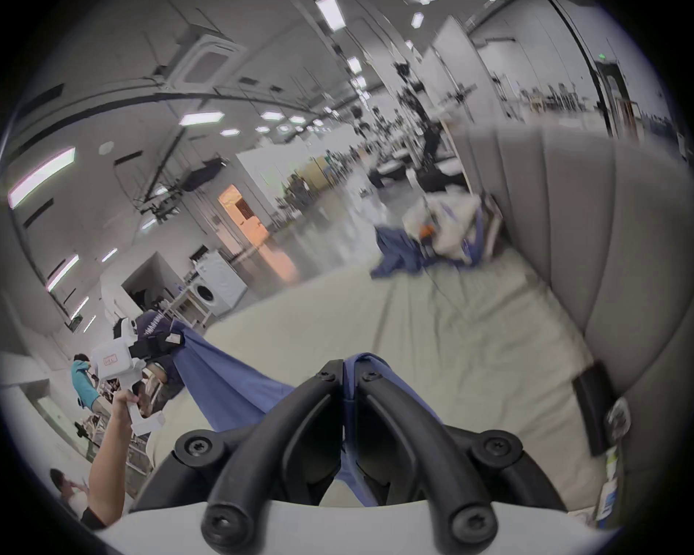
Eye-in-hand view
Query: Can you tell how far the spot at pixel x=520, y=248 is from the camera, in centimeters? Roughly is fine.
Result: ~45 centimeters
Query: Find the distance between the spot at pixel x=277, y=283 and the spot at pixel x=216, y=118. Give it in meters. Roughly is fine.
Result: ~4.29 meters
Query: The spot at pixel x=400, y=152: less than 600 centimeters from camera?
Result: Yes
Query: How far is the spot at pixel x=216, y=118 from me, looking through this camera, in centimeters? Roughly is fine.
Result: ~324 centimeters
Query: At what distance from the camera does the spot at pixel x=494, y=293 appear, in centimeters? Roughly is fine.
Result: ~44 centimeters
